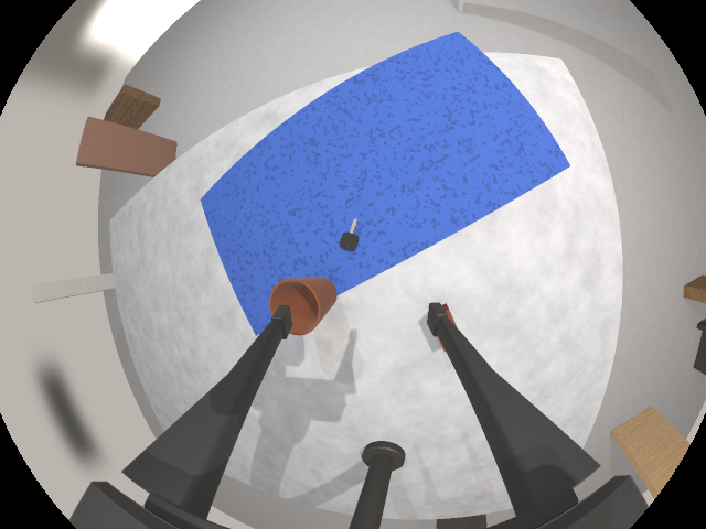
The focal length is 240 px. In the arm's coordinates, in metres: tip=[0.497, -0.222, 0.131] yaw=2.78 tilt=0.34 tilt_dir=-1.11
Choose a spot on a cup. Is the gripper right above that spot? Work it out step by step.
Cup: pixel (305, 301)
Going straight down, the gripper lands at: (396, 272)
Offset right in the picture ~ -0.145 m
Offset up in the picture ~ -0.047 m
Picture right, in the arm's axes = (cos(yaw), sin(yaw)) = (cos(2.78), sin(2.78)) = (-0.935, 0.354)
Picture up, in the arm's axes = (-sin(yaw), cos(yaw)) = (-0.354, -0.935)
Move = offset right * picture right + offset up * picture up = -0.145 * (-0.935, 0.354) + (-0.047) * (-0.354, -0.935) = (0.152, -0.007) m
New position = tip + move = (0.497, -0.222) + (0.152, -0.007) = (0.649, -0.229) m
Distance to move = sqrt(0.152**2 + (-0.007)**2) = 0.152 m
Lined up (within 0.02 m)? 0.152 >= 0.02, so no
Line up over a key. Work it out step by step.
Key: pixel (350, 238)
Going straight down, the gripper lands at: (396, 272)
Offset right in the picture ~ -0.070 m
Offset up in the picture ~ 0.052 m
Picture right, in the arm's axes = (cos(yaw), sin(yaw)) = (cos(2.78), sin(2.78)) = (-0.935, 0.354)
Picture up, in the arm's axes = (-sin(yaw), cos(yaw)) = (-0.354, -0.935)
Move = offset right * picture right + offset up * picture up = -0.070 * (-0.935, 0.354) + 0.052 * (-0.354, -0.935) = (0.047, -0.073) m
New position = tip + move = (0.497, -0.222) + (0.047, -0.073) = (0.544, -0.295) m
Distance to move = sqrt(0.047**2 + (-0.073)**2) = 0.087 m
Already lined up (within 0.02 m)? 0.087 >= 0.02, so no
